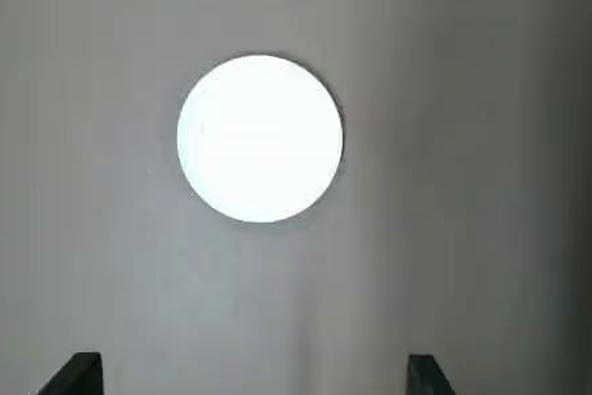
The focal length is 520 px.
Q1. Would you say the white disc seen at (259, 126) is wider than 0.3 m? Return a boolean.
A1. False

